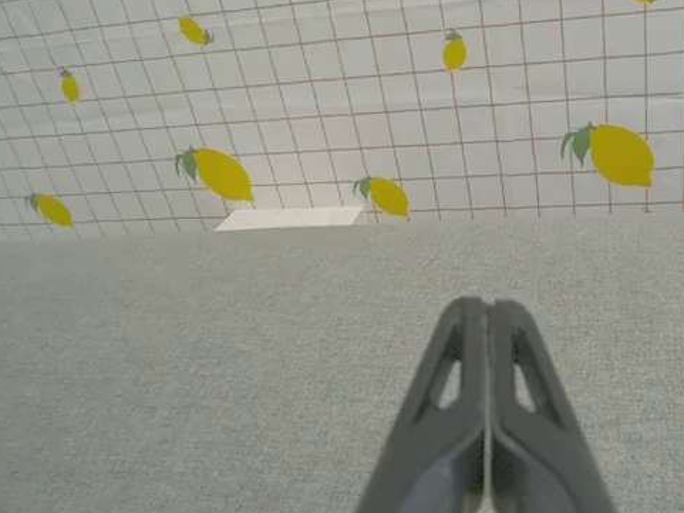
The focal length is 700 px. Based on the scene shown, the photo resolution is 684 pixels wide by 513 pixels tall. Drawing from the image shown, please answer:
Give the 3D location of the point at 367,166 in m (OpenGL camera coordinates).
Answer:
(0.039, 0.128, -1.013)

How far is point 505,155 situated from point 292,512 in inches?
29.18

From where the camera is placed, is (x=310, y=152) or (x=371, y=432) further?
(x=310, y=152)

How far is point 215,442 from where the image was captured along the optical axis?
0.308m

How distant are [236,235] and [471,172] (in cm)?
52.0

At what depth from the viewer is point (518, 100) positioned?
883mm

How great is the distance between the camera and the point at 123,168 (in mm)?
1168

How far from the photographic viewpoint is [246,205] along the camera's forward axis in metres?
1.125

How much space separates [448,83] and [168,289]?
0.572 m

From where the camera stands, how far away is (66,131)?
1.167 m

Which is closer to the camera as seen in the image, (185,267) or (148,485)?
(148,485)

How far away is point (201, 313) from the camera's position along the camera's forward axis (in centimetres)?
41.0

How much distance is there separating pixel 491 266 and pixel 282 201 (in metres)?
0.730

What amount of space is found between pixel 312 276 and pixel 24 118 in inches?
36.08

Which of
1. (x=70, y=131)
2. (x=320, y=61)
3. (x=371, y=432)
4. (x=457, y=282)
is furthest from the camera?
(x=70, y=131)

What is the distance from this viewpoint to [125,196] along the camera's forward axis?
3.933 ft

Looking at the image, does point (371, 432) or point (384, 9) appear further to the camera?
point (384, 9)

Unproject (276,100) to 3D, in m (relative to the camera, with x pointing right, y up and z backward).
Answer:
(-0.087, 0.219, -1.011)

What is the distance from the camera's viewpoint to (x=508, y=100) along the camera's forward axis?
88.8cm

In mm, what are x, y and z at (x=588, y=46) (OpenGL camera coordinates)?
(298, 257, -818)

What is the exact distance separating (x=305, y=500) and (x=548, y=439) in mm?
205

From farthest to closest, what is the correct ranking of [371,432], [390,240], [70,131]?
1. [70,131]
2. [390,240]
3. [371,432]

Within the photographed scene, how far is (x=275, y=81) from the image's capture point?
99.4cm
